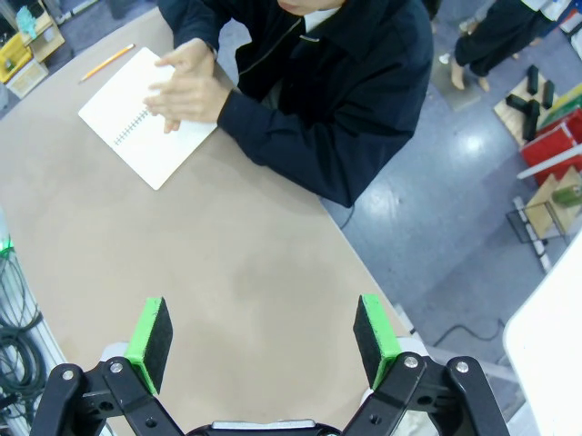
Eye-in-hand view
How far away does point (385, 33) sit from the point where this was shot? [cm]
~41.8 cm
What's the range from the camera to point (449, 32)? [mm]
~1794 mm
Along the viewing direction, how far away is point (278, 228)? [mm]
~587 mm
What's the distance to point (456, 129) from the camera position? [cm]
~167.2 cm
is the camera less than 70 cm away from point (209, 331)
yes
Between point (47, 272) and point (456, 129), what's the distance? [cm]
~193.3 cm
